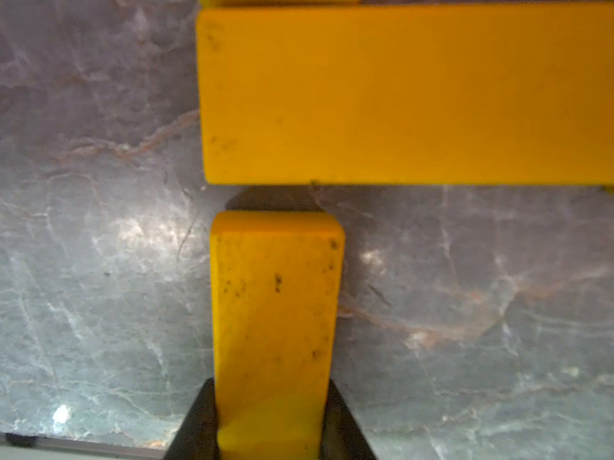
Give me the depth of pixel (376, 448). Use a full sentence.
From where the picture was taken, pixel (376, 448) is about 0.109 metres away.

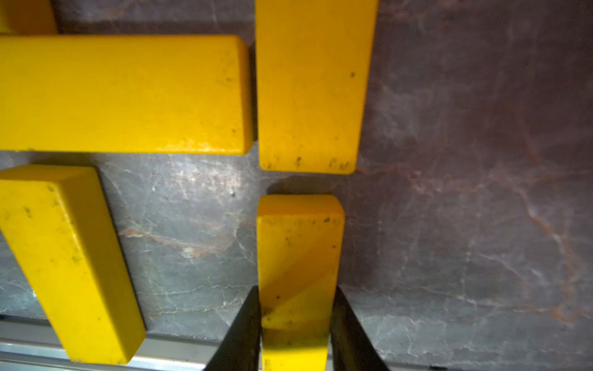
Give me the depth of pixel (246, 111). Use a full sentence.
From where the picture was taken, pixel (246, 111) is about 0.061 metres away.

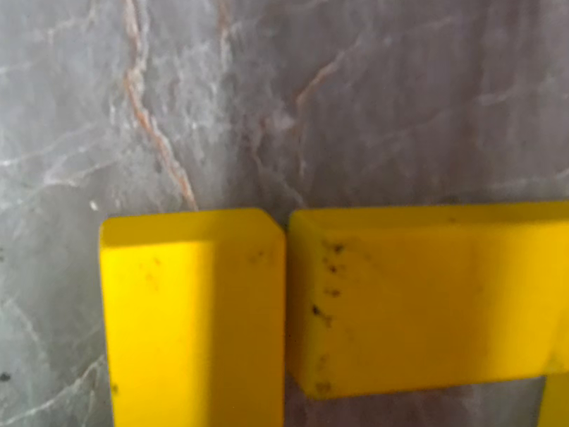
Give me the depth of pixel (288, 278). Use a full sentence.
From where the picture was taken, pixel (288, 278) is about 0.088 metres away.

